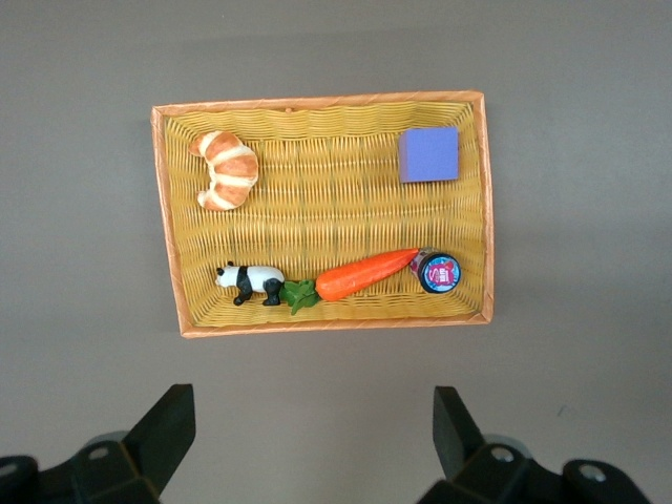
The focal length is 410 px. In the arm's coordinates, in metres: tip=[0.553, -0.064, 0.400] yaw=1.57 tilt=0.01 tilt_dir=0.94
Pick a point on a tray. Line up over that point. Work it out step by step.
Tray: pixel (328, 205)
Going straight down, the gripper lands at: (330, 278)
Gap right in the picture ≈ -0.002 m
Gap up in the picture ≈ 0.095 m
Picture right, in the arm's axes = (cos(yaw), sin(yaw)) = (cos(1.57), sin(1.57)) = (0.001, 1.000)
Picture up, in the arm's axes = (-sin(yaw), cos(yaw)) = (-1.000, 0.001)
Move = gap right × picture right + gap up × picture up = -0.002 × (0.001, 1.000) + 0.095 × (-1.000, 0.001) = (-0.095, -0.002) m
New position = tip + move = (0.553, -0.064) + (-0.095, -0.002) = (0.458, -0.066) m
Length of the move = √((-0.095)² + (-0.002)²) = 0.095 m
Lined up already (within 0.02 m)? 0.095 ≥ 0.02, so no
